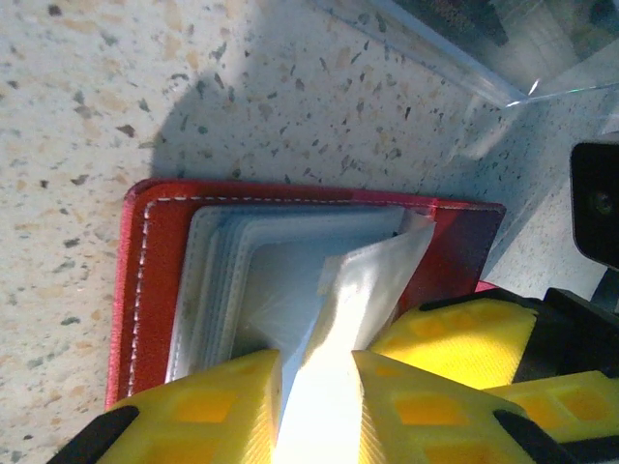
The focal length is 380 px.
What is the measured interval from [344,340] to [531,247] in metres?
0.19

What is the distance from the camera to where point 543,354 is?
5.15 inches

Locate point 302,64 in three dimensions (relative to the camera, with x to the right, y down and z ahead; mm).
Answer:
(-2, -36, 80)

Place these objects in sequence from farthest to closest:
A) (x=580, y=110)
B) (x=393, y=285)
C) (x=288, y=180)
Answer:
(x=580, y=110) > (x=393, y=285) > (x=288, y=180)

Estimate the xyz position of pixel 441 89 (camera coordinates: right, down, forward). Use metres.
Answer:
(0.040, -0.043, 0.114)

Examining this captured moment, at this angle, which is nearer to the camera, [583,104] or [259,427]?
[259,427]

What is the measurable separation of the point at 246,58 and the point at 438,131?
2.93 inches

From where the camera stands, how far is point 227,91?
0.235 ft

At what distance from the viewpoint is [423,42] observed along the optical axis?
10.0 cm

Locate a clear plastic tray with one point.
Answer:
(464, 49)

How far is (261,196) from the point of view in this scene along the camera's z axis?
0.08 meters

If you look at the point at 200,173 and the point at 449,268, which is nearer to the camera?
the point at 200,173

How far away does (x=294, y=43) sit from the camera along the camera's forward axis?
7.7cm

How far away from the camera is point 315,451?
0.13m

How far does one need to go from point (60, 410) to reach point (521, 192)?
8.11 inches

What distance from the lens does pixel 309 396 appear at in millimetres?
112

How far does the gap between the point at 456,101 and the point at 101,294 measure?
0.378 feet

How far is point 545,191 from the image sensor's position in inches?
8.50
